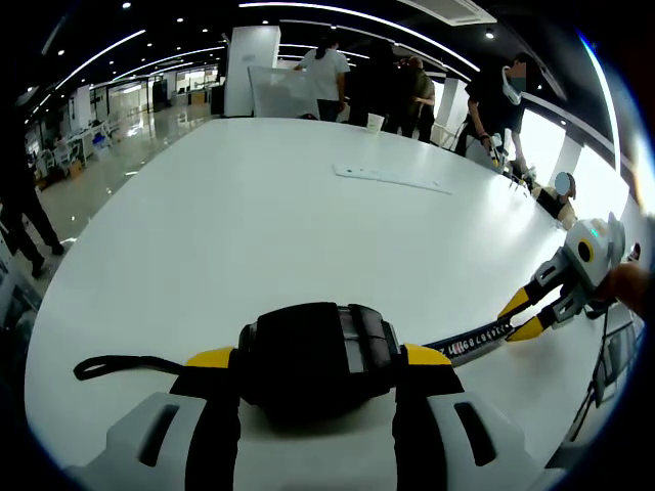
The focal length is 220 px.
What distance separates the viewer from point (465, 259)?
272 millimetres

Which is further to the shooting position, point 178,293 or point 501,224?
point 501,224

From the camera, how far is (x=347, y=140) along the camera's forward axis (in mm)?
639

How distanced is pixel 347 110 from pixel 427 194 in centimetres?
193.2

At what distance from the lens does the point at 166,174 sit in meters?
0.364

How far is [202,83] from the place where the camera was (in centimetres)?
336.1

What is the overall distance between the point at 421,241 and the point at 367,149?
42.6 centimetres

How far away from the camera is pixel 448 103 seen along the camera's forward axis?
3943 millimetres

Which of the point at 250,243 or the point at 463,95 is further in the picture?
the point at 463,95

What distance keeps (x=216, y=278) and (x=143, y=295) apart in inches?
3.56

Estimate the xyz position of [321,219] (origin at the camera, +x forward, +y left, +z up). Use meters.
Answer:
(0.287, 0.001, 0.040)

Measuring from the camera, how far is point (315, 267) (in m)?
0.226

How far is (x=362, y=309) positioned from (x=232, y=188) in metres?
0.316

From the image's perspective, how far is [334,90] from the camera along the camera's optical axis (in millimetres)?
1548

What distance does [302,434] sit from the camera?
0.106m

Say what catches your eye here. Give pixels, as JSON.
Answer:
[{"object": "dark strap", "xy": [122, 364]}]

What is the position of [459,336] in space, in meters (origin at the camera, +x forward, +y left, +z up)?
(0.171, -0.136, -0.087)

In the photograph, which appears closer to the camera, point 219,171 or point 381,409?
point 381,409
